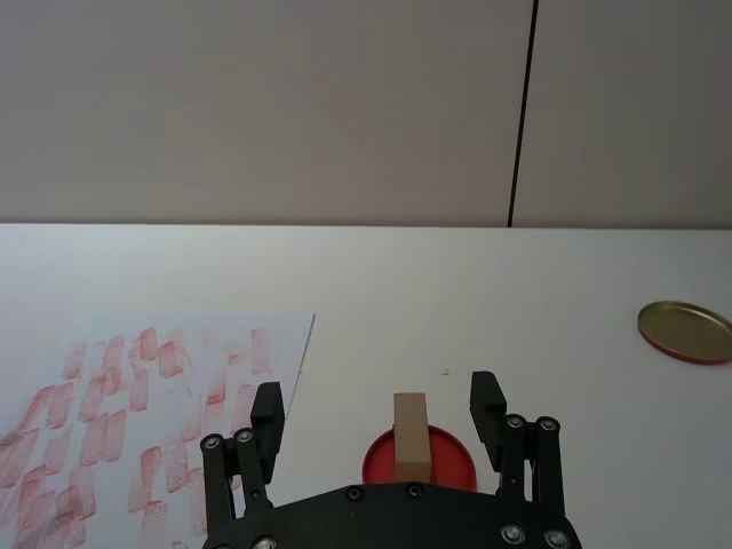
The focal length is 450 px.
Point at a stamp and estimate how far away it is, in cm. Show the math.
Position in the image: (410, 435)
Edges: (393, 438), (429, 437)
Size in pixels = √((429 − 393)² + (438 − 437)²) = 36 px
True size ≈ 1.9 cm
Distance from the camera = focal length × true size ÷ size in pixels = 450 × 1.9 ÷ 36 = 23.8 cm
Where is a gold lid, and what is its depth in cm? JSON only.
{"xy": [686, 332], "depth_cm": 33.2}
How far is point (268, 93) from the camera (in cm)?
41.9
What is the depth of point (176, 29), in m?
0.396
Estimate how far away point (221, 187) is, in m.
0.484
